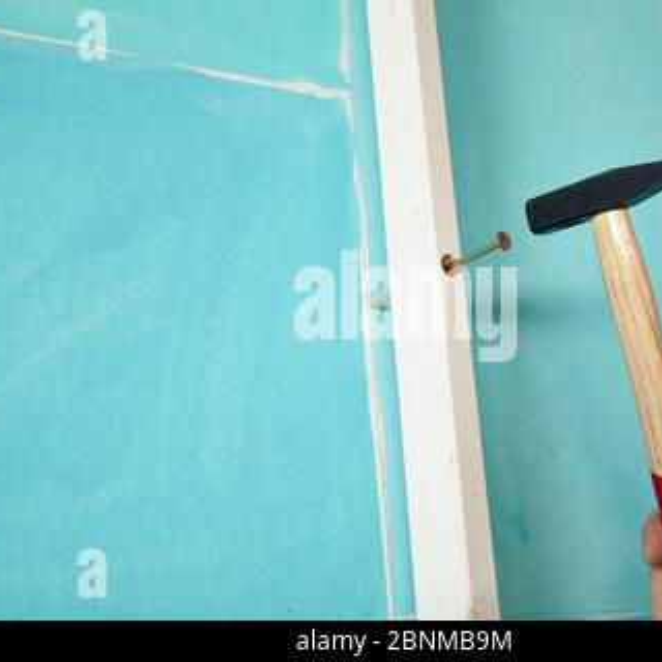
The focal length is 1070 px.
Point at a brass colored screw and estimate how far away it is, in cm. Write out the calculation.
Position in the image: (476, 253)
Edge pixels: (443, 267), (509, 238)
Span in the image = sqrt((509 - 443)**2 + (267 - 238)**2) = 72 px
True span ~ 4.5 cm
Distance = focal length * true span / span in the image = 1070 * 4.5 / 72 = 66.9 cm
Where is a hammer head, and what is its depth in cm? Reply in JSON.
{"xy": [607, 193], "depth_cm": 65.6}
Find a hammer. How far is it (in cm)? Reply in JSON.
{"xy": [638, 332], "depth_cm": 63.8}
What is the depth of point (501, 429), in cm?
76.4
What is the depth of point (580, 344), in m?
0.823
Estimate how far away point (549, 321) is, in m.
0.815
